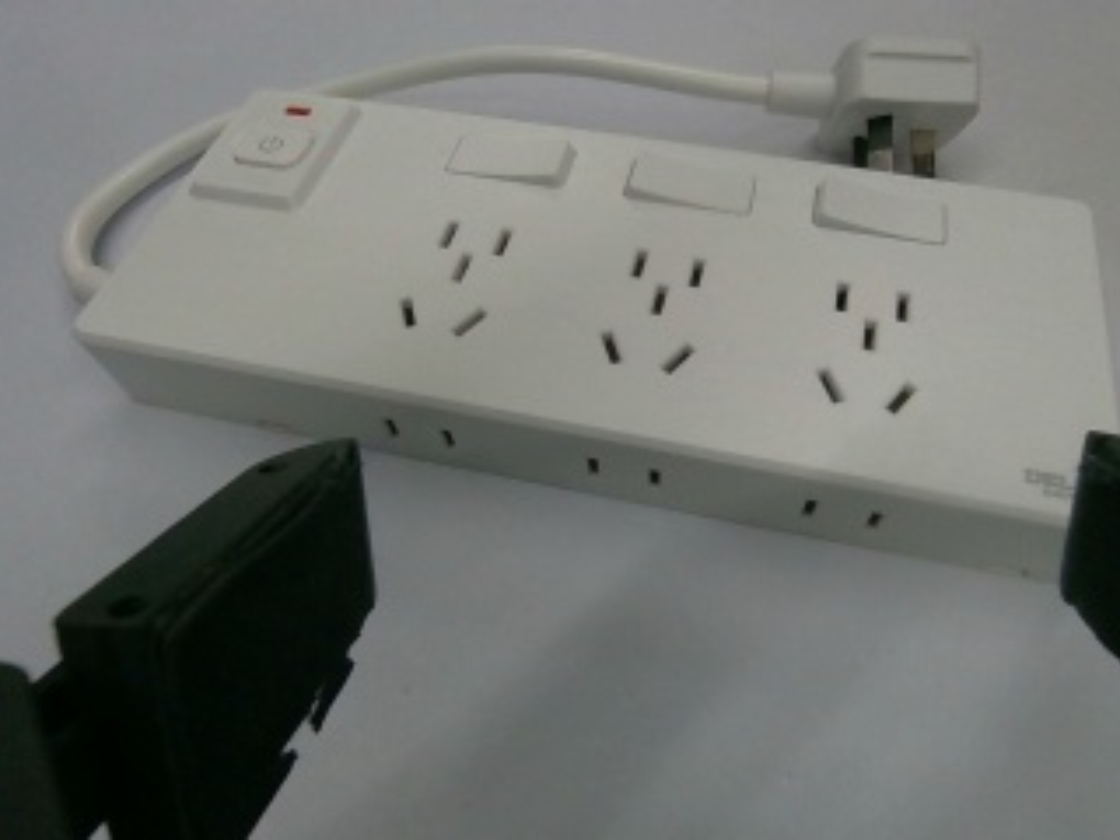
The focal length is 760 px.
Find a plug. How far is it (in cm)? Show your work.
Location: (897, 99)
Edge pixels: (768, 108), (978, 108)
Apparent span = 978 - 768 = 210 px
True span ~ 5.3 cm
Distance from the camera = focal length * true span / apparent span = 760 * 5.3 / 210 = 19.2 cm
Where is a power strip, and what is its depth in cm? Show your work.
Location: (768, 341)
Edge pixels: (152, 226), (1110, 400)
Apparent span = sqrt((1110 - 152)**2 + (400 - 226)**2) = 974 px
True span ~ 21.1 cm
Distance from the camera = focal length * true span / apparent span = 760 * 21.1 / 974 = 16.5 cm
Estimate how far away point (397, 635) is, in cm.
15.0
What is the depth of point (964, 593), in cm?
15.3
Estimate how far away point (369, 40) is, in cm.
25.5
